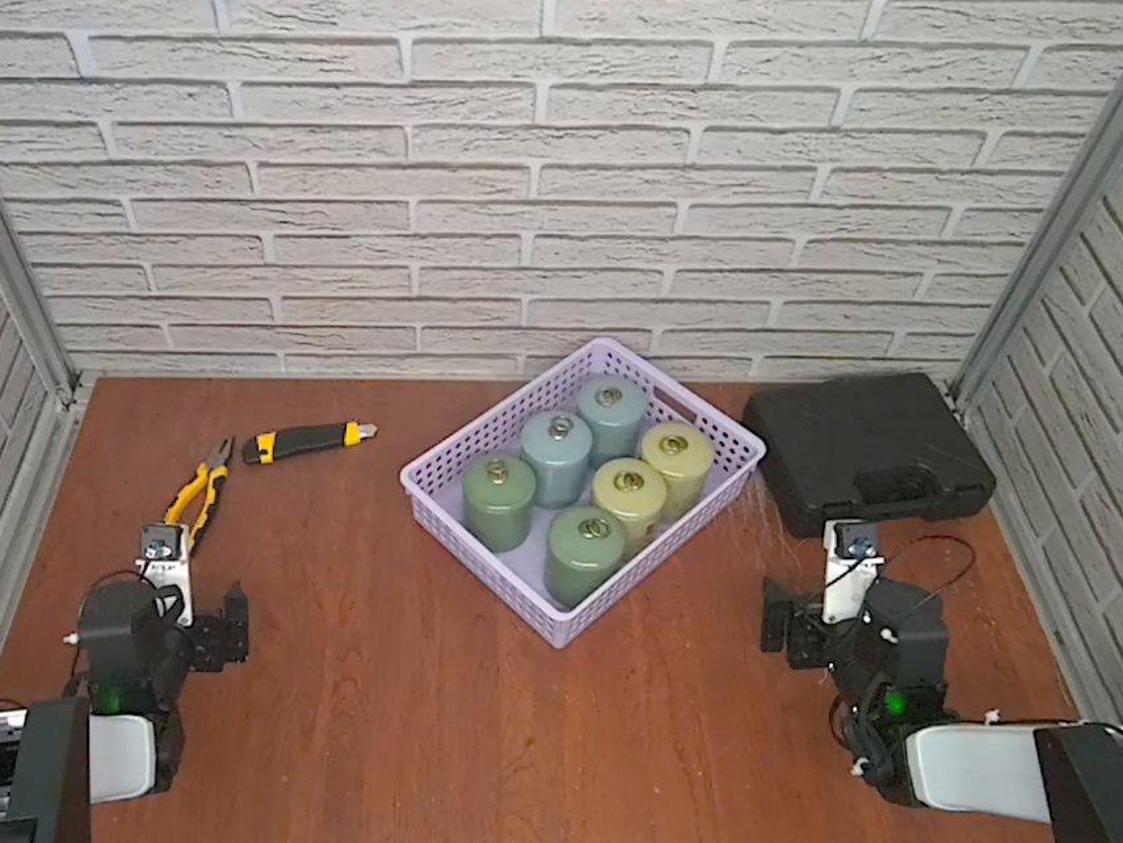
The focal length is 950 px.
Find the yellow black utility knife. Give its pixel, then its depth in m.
(297, 437), 1.154 m
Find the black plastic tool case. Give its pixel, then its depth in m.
(857, 449), 1.097 m
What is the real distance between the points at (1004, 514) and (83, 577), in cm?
109.3
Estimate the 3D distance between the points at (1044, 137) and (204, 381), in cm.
100.1
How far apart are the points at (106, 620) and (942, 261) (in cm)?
99.8
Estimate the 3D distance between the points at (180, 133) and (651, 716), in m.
0.774
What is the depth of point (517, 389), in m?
1.109
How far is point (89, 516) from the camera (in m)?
1.088
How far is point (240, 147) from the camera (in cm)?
101.5
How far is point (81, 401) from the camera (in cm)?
122.3
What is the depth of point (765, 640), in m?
0.896
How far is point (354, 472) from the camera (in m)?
1.146
